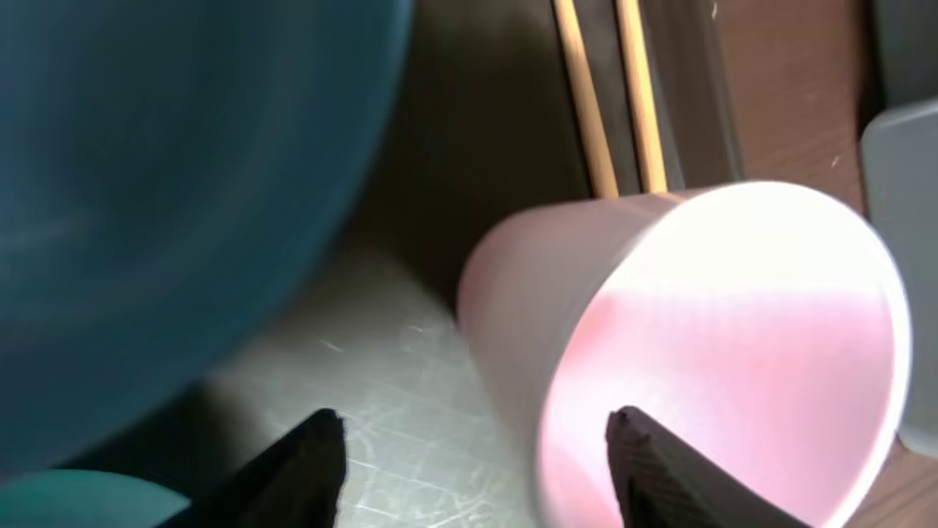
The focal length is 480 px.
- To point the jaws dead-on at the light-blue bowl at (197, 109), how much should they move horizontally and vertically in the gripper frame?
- Left 71 mm; up 54 mm
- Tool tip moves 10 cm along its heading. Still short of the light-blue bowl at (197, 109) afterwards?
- No
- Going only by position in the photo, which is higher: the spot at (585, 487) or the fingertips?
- The fingertips
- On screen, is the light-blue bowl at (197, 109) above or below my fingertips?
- Above
